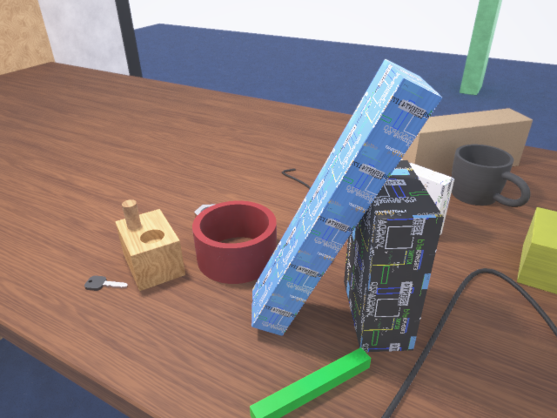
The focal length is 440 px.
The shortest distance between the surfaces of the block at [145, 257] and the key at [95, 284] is 0.9 centimeters.
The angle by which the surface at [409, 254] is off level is 90 deg.
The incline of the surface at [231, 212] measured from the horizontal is 90 deg.
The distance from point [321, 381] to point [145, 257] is 21.3 centimeters.
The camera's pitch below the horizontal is 33 deg.
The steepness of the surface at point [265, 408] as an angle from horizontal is 0 deg.
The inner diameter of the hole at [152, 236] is 2.5 centimeters.
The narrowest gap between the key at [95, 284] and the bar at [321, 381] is 20.1 centimeters.
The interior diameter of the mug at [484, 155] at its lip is 6.4 centimeters.
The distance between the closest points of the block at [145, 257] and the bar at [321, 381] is 18.4 centimeters.
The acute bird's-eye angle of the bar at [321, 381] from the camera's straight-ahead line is 60 deg.
